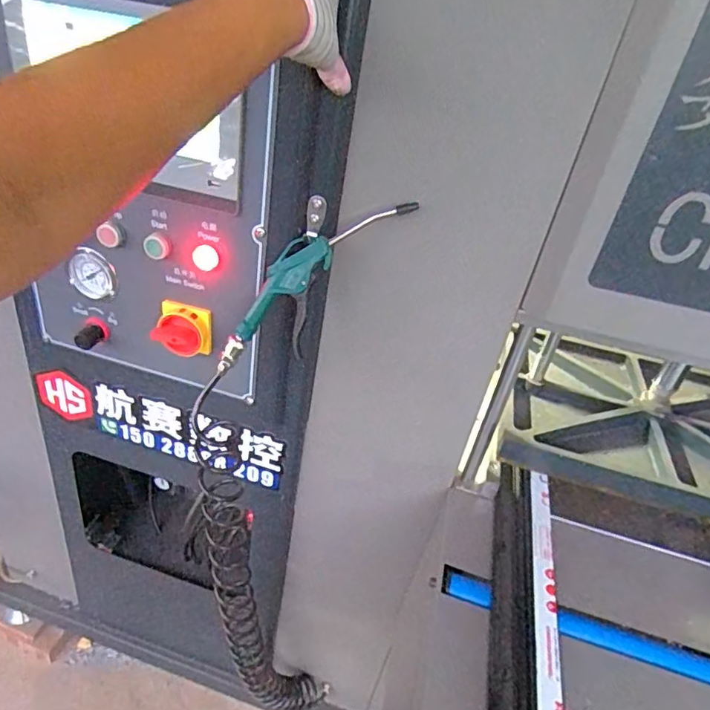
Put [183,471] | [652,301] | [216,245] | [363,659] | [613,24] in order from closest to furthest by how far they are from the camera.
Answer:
[613,24]
[652,301]
[216,245]
[183,471]
[363,659]

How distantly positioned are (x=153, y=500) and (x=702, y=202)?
3.490ft

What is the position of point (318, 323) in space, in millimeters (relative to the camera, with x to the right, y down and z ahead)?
(-47, -40, 696)

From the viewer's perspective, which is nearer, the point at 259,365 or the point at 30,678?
the point at 259,365

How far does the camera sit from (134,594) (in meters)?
1.195

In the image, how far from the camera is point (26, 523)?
5.516ft

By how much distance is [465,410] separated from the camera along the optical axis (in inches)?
30.25

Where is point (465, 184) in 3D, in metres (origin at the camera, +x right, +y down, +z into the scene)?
(0.115, -0.180, 0.587)

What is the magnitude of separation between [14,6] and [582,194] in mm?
604

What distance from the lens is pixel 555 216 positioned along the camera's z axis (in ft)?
1.889

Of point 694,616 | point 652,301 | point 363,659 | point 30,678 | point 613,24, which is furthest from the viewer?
point 30,678

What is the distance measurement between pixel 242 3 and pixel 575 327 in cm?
46.0

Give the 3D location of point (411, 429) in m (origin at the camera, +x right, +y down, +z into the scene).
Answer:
(0.077, 0.105, 0.791)

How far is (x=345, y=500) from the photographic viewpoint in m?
0.864

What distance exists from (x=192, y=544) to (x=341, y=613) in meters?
0.327

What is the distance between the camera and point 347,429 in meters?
0.800

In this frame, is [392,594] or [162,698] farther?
[162,698]

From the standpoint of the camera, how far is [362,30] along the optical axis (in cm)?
53.5

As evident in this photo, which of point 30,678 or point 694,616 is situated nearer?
point 694,616

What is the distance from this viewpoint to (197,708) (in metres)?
1.369

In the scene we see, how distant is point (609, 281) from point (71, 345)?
0.707 m

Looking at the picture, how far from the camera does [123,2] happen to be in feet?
1.689

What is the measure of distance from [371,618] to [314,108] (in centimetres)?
92.9
